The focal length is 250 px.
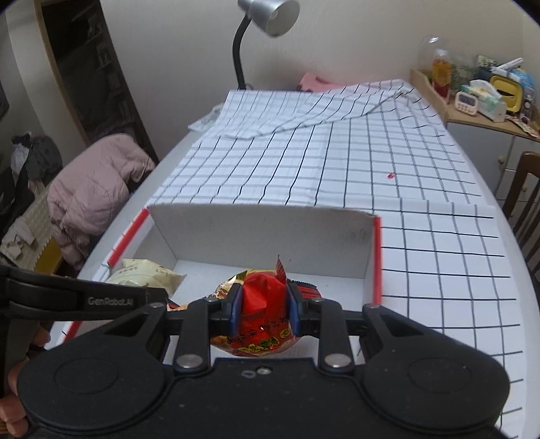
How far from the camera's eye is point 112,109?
2.697 metres

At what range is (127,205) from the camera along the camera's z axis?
1.698ft

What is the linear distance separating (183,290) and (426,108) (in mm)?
759

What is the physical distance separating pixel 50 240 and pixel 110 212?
103.0 centimetres

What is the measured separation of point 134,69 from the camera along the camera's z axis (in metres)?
0.887

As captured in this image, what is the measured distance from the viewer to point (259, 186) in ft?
1.504

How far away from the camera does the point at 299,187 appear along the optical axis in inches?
17.22

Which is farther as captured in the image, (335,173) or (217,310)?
(335,173)

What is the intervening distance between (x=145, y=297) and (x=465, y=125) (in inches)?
32.18

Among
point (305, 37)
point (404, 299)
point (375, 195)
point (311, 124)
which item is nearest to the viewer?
point (404, 299)

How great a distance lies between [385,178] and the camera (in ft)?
1.369

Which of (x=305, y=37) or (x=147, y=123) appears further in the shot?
(x=147, y=123)

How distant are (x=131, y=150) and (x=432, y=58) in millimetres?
1220

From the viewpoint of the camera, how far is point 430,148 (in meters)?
0.461

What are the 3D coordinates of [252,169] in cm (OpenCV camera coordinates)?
(-2.6, -12.6, 51.1)

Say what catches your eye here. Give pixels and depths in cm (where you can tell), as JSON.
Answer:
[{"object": "cluttered shelf", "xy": [479, 98]}, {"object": "box", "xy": [263, 232], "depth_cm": 27.9}, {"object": "desk lamp", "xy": [266, 20], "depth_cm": 49.0}, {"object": "yellow bag", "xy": [145, 275], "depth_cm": 19.1}]

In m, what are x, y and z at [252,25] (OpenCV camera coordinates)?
(-0.049, -0.766, 0.713)

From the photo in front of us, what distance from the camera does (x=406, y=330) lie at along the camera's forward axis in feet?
0.233
